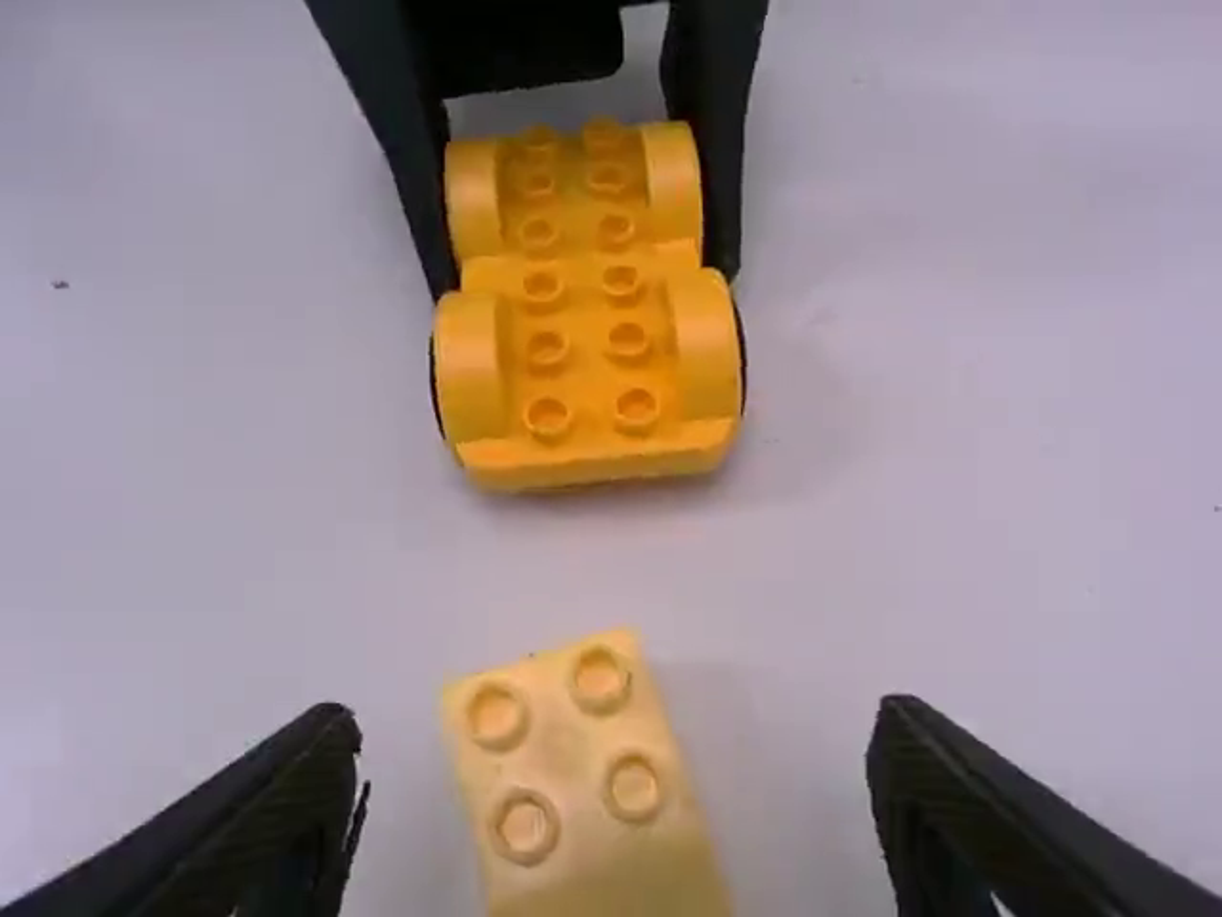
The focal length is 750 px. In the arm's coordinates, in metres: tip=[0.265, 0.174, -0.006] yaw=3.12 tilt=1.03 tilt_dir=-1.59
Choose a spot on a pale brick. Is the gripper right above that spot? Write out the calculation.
Pale brick: at (583, 801)
Where the gripper would land: (619, 766)
Error right in the image ≈ -0.006 m
Error up in the image ≈ -0.005 m
Image right, in the arm's axes = (cos(yaw), sin(yaw)) = (cos(3.12), sin(3.12)) = (-1.000, 0.022)
Image up, in the arm's axes = (-sin(yaw), cos(yaw)) = (-0.022, -1.000)
Move = error right × image right + error up × image up = -0.006 × (-1.000, 0.022) + (-0.005) × (-0.022, -1.000) = (0.006, 0.005) m
Target = tip + move = (0.265, 0.174) + (0.006, 0.005) = (0.271, 0.179) m
Length of the move = √(0.006² + 0.005²) = 0.008 m
Lined up (within 0.02 m)? 0.008 < 0.02, so yes
